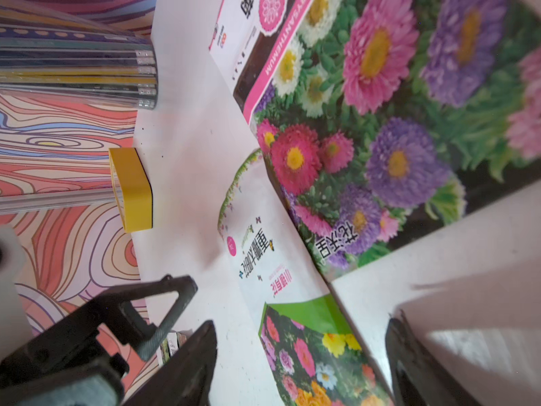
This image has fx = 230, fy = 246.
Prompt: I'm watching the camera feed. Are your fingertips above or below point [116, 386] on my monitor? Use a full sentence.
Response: The fingertips appear above point [116, 386] in the picture.

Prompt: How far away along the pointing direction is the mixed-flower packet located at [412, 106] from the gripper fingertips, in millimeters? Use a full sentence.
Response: Along where the gripper points, the separation between its tips and the mixed-flower packet located at [412, 106] is 23 mm.

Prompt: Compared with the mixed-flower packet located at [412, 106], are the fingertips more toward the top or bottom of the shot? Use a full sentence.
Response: The fingertips are closer to the bottom edge than the mixed-flower packet located at [412, 106].

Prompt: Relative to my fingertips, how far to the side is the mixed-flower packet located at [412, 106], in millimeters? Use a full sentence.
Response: The side-to-side move that centers the gripper on the mixed-flower packet located at [412, 106] is 38 mm to the right.

